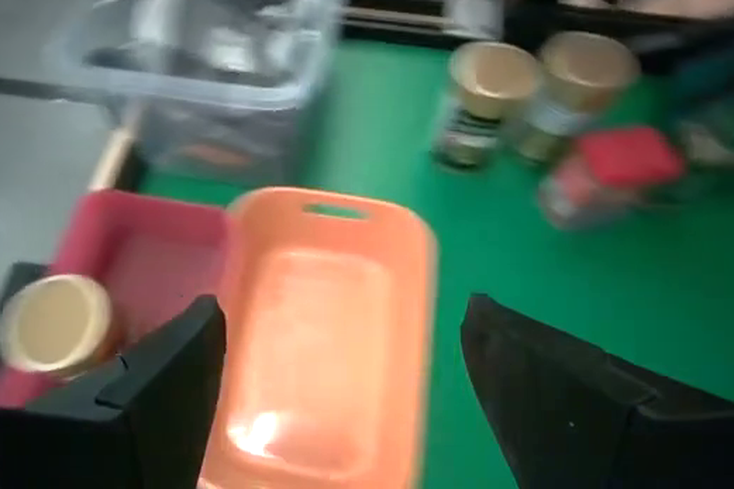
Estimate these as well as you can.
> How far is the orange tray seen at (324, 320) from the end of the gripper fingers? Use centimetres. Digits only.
27
